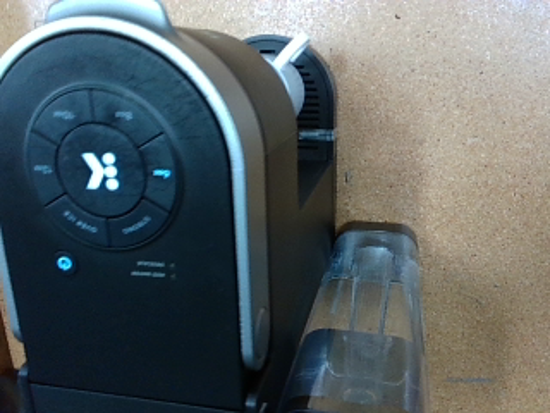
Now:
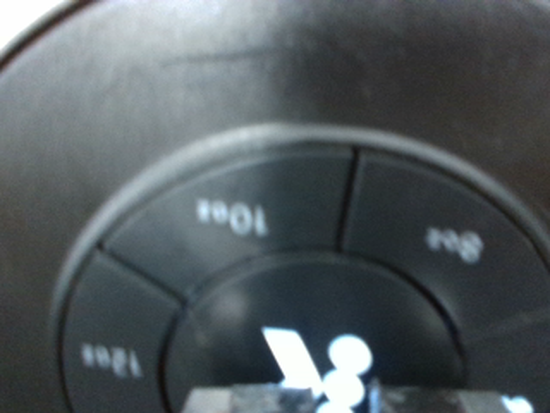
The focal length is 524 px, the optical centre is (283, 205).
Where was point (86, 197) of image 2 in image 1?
[26, 114]
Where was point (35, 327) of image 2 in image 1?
[21, 160]
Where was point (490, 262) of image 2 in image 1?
[136, 120]
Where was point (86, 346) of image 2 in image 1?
[35, 165]
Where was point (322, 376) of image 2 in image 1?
[103, 168]
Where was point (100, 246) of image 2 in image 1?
[32, 129]
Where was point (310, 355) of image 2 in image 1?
[97, 161]
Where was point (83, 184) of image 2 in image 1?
[25, 110]
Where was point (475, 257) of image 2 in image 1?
[131, 119]
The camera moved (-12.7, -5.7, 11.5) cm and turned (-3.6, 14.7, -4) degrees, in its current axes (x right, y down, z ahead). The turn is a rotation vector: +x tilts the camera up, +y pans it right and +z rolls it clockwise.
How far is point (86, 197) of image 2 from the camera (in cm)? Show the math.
Match in image 1: (26, 114)
Lens distortion: small
Without the rotation = (26, 114) rotated by (3.6, -14.7, 4) degrees = (-166, 32)
Parallax in x = -166 - 86 = -252 px
Pixels from centre = -166 - 283 = -449 px
Depth = (focal length · move right - pixels from centre · move ahead) / parallax = (524 · (-12.7) - (-449) · 11.5) / (-252) = (-6654.8 - (-5163.5)) / (-252) = -1491.3 / (-252) = 5.9 cm
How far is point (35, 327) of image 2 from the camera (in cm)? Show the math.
Match in image 1: (21, 160)
Lens distortion: small
Without the rotation = (21, 160) rotated by (3.6, -14.7, 4) degrees = (-174, 87)
Parallax in y = 87 - 327 = -240 px
Pixels from centre = 87 - 205 = -118 px
Depth = (focal length · move down - pixels from centre · move ahead) / parallax = (524 · (-5.7) - (-118) · 11.5) / (-240) = (-2986.8 - (-1357)) / (-240) = -1629.8 / (-240) = 6.8 cm
